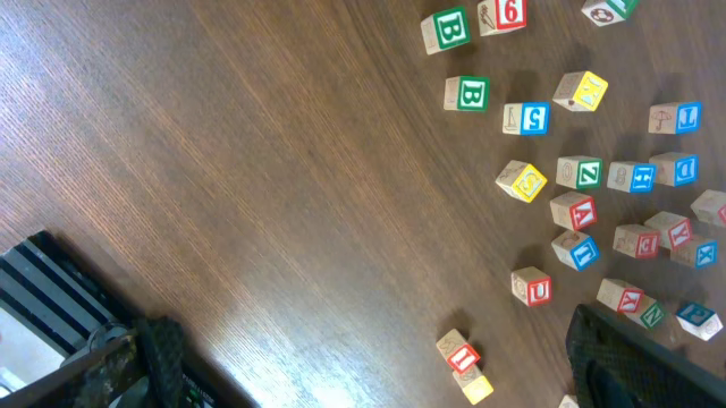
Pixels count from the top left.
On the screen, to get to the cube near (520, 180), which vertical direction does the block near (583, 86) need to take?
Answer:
down
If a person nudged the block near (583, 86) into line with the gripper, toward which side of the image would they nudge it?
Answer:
left
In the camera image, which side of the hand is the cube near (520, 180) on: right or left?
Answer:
right
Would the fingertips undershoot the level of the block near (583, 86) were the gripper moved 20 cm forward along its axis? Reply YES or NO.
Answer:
YES
